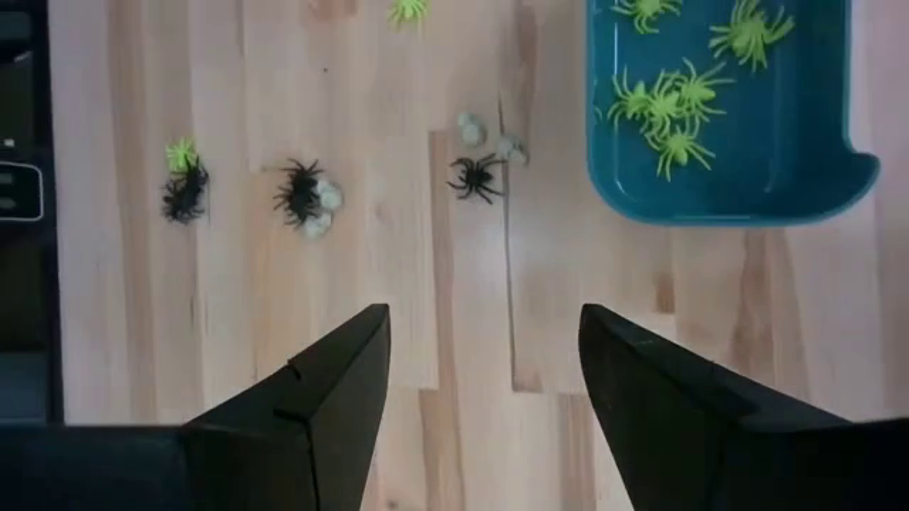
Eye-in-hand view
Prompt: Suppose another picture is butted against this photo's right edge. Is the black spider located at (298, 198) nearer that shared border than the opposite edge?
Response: no

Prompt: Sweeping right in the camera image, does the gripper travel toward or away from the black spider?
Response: away from

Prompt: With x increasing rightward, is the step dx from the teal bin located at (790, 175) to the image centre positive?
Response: no

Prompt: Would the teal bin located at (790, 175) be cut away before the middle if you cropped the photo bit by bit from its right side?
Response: yes

